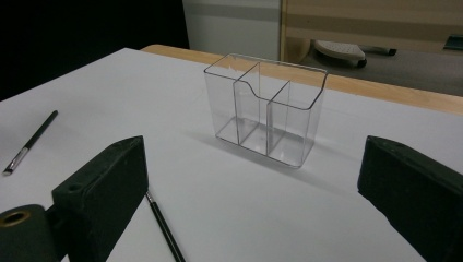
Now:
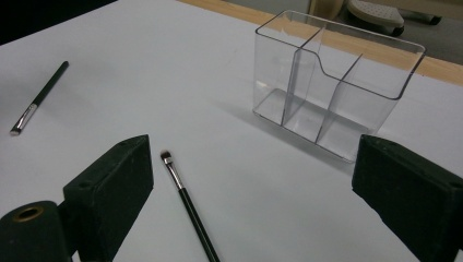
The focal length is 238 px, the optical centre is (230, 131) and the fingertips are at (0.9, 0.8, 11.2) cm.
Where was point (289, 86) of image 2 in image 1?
[237, 111]
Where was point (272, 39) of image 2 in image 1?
[216, 76]
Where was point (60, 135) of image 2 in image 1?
[48, 171]
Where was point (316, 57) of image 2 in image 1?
[248, 85]
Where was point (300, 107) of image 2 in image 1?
[255, 129]
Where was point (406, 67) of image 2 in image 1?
[319, 85]
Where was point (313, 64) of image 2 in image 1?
[249, 91]
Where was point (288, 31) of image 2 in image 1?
[234, 67]
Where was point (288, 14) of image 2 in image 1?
[232, 56]
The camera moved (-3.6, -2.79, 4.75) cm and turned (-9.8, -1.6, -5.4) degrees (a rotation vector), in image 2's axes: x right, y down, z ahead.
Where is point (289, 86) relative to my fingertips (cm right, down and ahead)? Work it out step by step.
Match in image 1: (237, 111)
Lens distortion: small
Without the rotation = (237, 111) rotated by (9.8, 1.6, 5.4) degrees = (248, 70)
Shift in x = 248 - 289 = -41 px
Pixels from centre = 248 - 230 = 18 px
Depth = (focal length * move right - pixels from centre * move ahead) / shift = (238 * (-3.6) - 18 * 4.75) / (-41) = (-856.8 - 85.5) / (-41) = -942.3 / (-41) = 23.0 cm
Right of the camera = (x - centre x) * depth / focal length = (289 - 230) * 23.0 / 238 = 5.7 cm
Down from the camera = (y - centre y) * depth / focal length = (86 - 131) * 23.0 / 238 = -4.3 cm
From the fingertips = (right, down, depth) - fingertips = (5.7, -4.3, 23.0) - (0.9, 0.8, 11.2) = (4.8, -5.1, 11.8) cm
Between the fingers? no
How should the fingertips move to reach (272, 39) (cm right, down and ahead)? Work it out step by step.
Match in image 1: (216, 76)
Lens distortion: small
Without the rotation = (216, 76) rotated by (9.8, 1.6, 5.4) degrees = (230, 30)
Shift in x = 230 - 272 = -42 px
Pixels from centre = 230 - 230 = 0 px
Depth = (focal length * move right - pixels from centre * move ahead) / shift = (238 * (-3.6) - 0 * 4.75) / (-42) = (-856.8 - 0) / (-42) = -856.8 / (-42) = 20.4 cm
Right of the camera = (x - centre x) * depth / focal length = (272 - 230) * 20.4 / 238 = 3.6 cm
Down from the camera = (y - centre y) * depth / focal length = (39 - 131) * 20.4 / 238 = -7.9 cm
From the fingertips = (right, down, depth) - fingertips = (3.6, -7.9, 20.4) - (0.9, 0.8, 11.2) = (2.7, -8.7, 9.2) cm
Between the fingers? no
